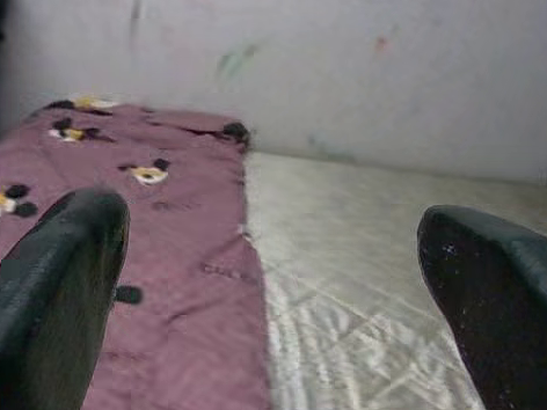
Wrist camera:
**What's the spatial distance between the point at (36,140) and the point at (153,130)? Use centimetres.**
30.5 cm

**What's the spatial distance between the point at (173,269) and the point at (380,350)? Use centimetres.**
35.8 cm

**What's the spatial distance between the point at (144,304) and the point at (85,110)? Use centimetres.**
80.8 cm

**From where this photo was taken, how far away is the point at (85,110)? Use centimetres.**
131.7 cm

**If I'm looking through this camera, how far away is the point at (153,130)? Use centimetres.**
130.6 cm

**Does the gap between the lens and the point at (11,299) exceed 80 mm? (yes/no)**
no

